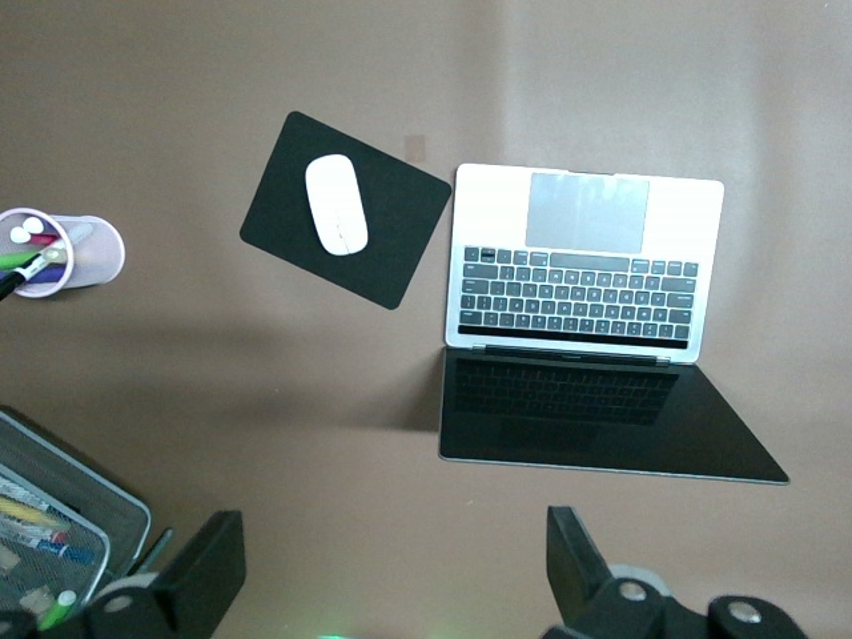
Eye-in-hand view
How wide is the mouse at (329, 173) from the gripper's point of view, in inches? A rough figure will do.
2

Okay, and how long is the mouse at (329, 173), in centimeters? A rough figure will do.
11

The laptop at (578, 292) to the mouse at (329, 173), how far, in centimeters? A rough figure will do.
32

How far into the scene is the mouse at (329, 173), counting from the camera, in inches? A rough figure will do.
23

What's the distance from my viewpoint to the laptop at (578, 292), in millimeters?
604

